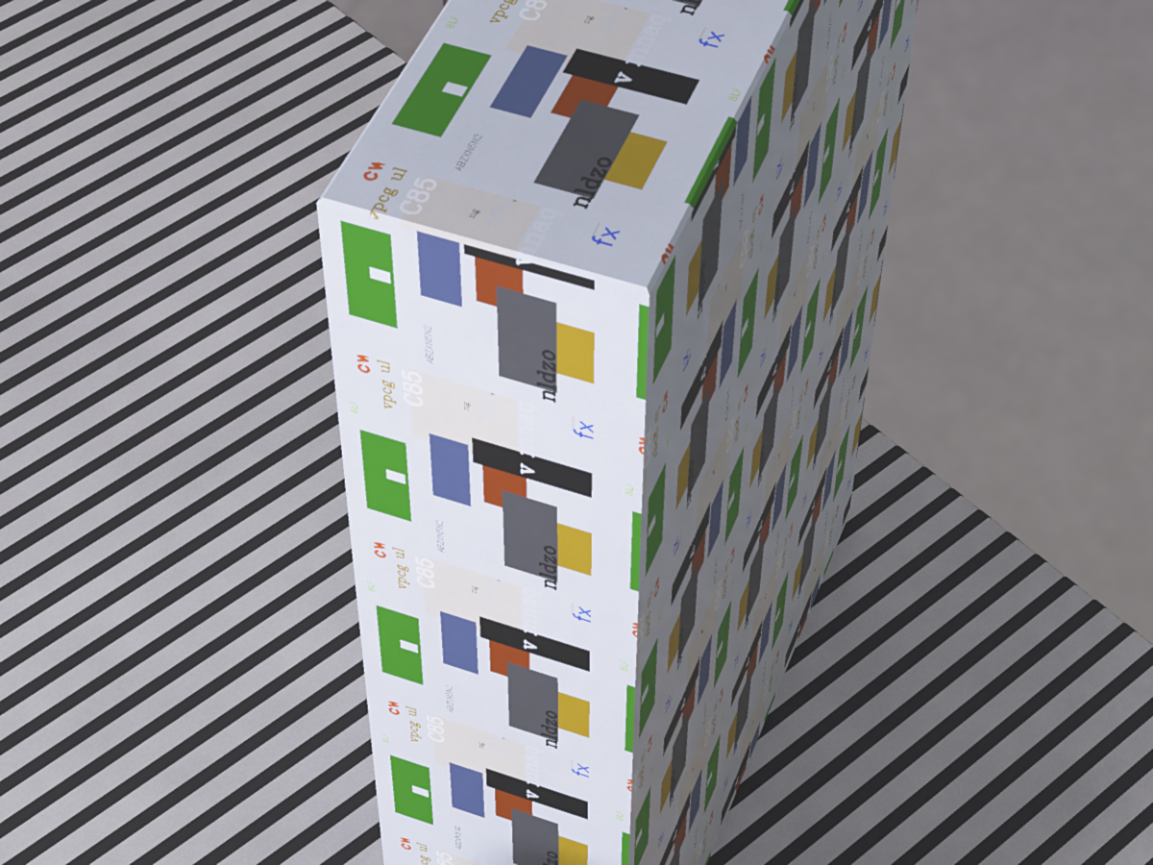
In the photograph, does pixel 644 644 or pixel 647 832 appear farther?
pixel 647 832

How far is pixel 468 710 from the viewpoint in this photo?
52.9cm

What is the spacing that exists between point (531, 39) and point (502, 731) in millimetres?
152

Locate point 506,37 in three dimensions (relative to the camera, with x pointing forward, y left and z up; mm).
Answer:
(457, 13, 71)

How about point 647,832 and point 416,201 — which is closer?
point 416,201

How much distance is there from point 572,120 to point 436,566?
0.100 meters

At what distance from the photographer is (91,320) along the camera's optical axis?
79.3 cm

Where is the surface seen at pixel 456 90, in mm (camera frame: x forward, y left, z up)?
(448, 21, 60)

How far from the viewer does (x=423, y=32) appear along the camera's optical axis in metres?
1.914

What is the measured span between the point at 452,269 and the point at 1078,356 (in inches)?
51.92

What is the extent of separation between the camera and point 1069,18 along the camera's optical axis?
1.927 metres

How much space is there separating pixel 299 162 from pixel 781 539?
28.0cm

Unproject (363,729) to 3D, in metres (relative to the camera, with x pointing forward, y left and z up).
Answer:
(0.693, 0.058, -0.081)

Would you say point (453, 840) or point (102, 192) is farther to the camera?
point (102, 192)

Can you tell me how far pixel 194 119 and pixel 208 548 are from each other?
7.28 inches

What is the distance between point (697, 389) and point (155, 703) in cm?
27.5

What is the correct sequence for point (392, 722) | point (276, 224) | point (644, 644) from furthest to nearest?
1. point (276, 224)
2. point (392, 722)
3. point (644, 644)

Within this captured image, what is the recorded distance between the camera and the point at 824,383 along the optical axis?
0.625 m

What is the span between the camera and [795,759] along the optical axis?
0.687m

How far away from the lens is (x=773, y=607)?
0.650 metres

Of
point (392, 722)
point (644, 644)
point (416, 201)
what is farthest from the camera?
point (392, 722)

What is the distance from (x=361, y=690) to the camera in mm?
701

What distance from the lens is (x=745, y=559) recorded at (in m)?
0.585
